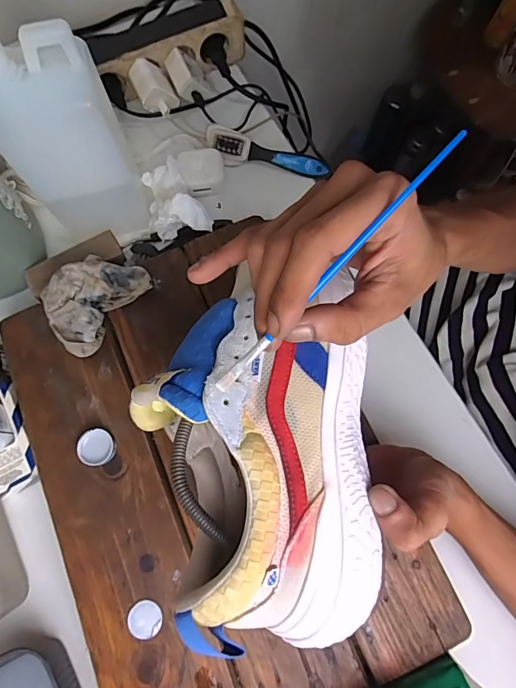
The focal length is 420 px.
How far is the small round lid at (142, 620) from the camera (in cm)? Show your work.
Edges: (144, 599), (144, 641)
Physical size parallel to the image plane ≈ 3.3 cm
Apparent size = 641 − 599 = 42 px
Distance = focal length × physical size / apparent size = 420 × 3.3 / 42 = 33.0 cm
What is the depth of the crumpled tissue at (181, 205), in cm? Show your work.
Edges: (167, 157), (211, 230)
Physical size parallel to the image plane ≈ 8.9 cm
Apparent size = √((211 − 167)² + (230 − 157)²) = 85 px
Distance = focal length × physical size / apparent size = 420 × 8.9 / 85 = 44.0 cm
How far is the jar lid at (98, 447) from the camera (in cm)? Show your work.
Edges: (76, 447), (116, 447)
Physical size parallel to the image plane ≈ 3.5 cm
Apparent size = 116 − 76 = 40 px
Distance = focal length × physical size / apparent size = 420 × 3.5 / 40 = 36.8 cm
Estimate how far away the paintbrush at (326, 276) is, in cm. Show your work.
Edges: (466, 134), (219, 389)
Physical size parallel to the image plane ≈ 17.1 cm
Apparent size = √((466 − 219)² + (389 − 134)²) = 355 px
Distance = focal length × physical size / apparent size = 420 × 17.1 / 355 = 20.2 cm
